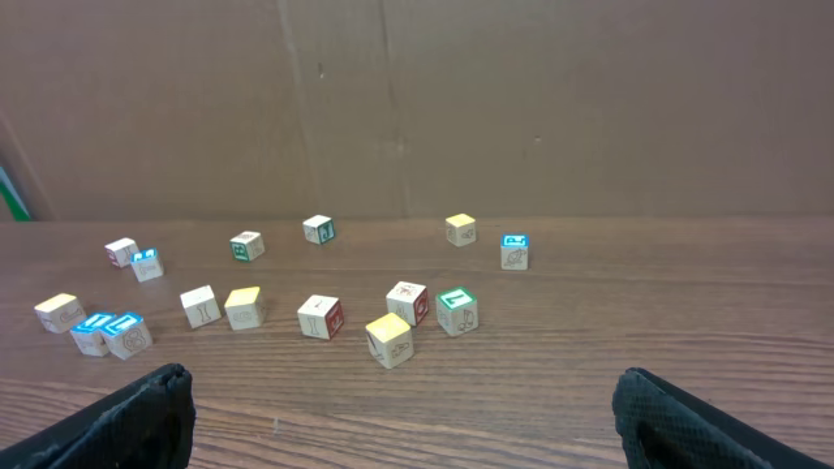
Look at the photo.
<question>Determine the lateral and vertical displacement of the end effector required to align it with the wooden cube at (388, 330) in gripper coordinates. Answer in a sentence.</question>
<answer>It's 22 millimetres left and 156 millimetres down in the gripper's frame.</answer>
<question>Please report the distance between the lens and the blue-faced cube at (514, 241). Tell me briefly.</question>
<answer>About 480 millimetres from the camera.</answer>
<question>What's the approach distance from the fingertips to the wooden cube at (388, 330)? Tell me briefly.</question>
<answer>224 millimetres forward.</answer>
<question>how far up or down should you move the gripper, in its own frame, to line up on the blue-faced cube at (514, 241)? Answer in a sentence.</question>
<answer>You'd move 137 millimetres down.</answer>
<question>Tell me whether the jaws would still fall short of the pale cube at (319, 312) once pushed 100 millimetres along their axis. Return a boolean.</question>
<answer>True</answer>
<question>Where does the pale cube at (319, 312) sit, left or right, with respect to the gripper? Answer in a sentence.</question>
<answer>I'm going with left.</answer>
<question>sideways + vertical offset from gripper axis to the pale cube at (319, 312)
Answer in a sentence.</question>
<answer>Aligning the claw with the pale cube at (319, 312) in the tool frame takes 90 millimetres left and 163 millimetres down.</answer>
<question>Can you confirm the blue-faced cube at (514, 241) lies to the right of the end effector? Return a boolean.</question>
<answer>True</answer>
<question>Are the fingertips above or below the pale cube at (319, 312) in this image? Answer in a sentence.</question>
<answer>In the image, the fingertips are below the pale cube at (319, 312).</answer>
